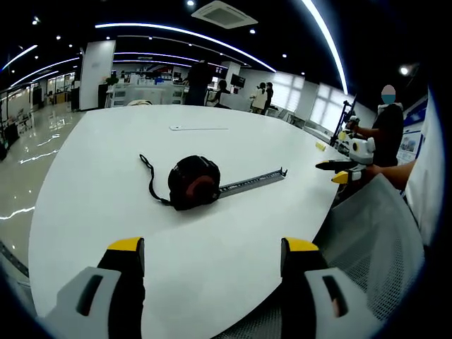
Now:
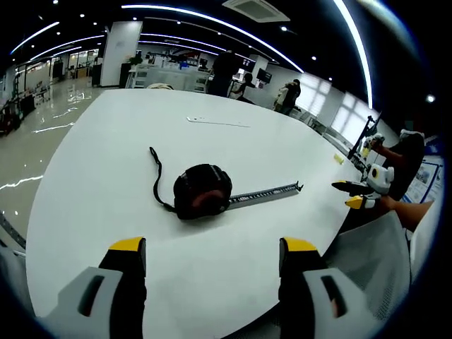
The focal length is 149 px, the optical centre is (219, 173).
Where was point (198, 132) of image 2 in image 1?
[182, 138]
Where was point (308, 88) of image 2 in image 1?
[283, 86]
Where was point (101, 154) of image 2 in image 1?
[94, 166]
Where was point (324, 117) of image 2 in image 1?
[302, 112]
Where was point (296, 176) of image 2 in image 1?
[280, 164]
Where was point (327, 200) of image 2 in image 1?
[314, 182]
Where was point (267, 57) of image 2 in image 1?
[239, 62]
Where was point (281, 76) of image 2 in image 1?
[254, 79]
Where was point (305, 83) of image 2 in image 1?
[279, 82]
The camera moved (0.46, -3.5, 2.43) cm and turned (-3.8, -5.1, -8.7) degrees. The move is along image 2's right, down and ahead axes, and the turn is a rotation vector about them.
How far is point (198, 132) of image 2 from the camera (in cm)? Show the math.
Match in image 1: (182, 138)
Lens distortion: small
With the camera's turn undone = (182, 138) rotated by (3.8, 5.1, 8.7) degrees = (202, 124)
Disparity in y = 124 - 132 = -8 px, too small to triangulate
Depth ~ 47.4 cm
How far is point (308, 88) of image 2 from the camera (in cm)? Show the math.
Match in image 1: (283, 86)
Lens distortion: too large to triangulate
Depth ~ 451.1 cm
